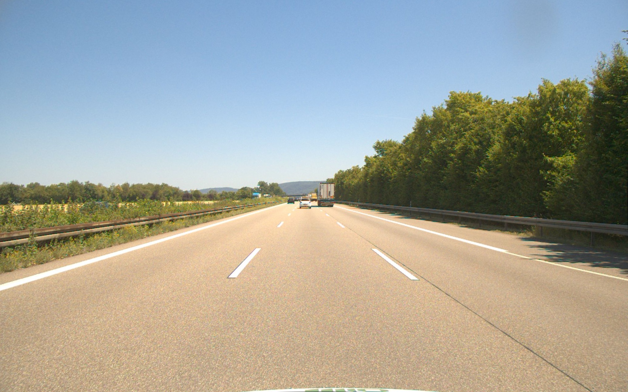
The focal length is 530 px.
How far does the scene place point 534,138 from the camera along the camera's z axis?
87.0ft

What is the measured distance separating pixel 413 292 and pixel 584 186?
14.9 metres

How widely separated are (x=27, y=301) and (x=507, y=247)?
535 inches

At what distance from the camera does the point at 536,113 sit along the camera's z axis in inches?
1073

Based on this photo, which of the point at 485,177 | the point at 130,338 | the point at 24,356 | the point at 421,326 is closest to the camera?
the point at 24,356

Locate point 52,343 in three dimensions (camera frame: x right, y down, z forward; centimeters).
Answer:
(-281, 151, 557)

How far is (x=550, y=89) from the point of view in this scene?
2632cm

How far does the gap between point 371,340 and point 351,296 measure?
246 centimetres

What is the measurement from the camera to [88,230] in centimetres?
1599

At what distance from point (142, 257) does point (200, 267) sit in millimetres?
2840

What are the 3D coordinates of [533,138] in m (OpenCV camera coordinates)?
(10.57, -2.59, 26.09)

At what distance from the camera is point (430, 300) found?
7990mm

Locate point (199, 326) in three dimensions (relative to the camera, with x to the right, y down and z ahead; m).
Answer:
(-1.42, 1.51, 6.26)

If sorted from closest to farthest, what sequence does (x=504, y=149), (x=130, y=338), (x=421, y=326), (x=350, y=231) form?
(x=130, y=338) → (x=421, y=326) → (x=350, y=231) → (x=504, y=149)

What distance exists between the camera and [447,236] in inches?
837

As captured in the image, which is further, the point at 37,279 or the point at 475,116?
the point at 475,116

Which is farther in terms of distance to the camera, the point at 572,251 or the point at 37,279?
the point at 572,251

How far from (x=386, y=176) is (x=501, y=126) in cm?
4362

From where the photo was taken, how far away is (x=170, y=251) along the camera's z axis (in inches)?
580

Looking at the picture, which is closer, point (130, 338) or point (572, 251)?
point (130, 338)

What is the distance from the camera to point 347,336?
5.89 m

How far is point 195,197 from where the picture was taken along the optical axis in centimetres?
3908

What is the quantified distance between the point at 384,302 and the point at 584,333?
2679mm
